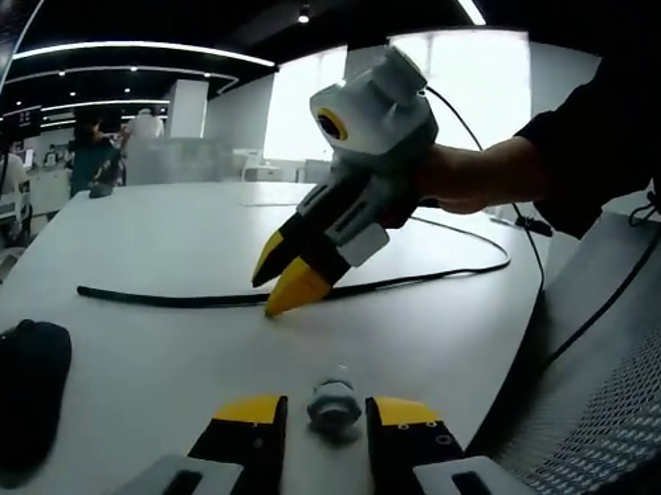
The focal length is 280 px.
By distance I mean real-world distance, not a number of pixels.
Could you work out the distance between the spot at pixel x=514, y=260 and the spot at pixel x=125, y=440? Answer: 69.0 cm
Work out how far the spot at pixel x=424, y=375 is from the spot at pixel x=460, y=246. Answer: 46.1 cm
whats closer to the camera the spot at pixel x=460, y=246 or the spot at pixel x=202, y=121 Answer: the spot at pixel x=460, y=246
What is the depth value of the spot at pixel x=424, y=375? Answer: 15.8 cm
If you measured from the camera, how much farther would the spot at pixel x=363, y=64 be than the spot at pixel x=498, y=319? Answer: 274.6 cm
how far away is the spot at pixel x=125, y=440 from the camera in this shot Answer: 7.6 cm
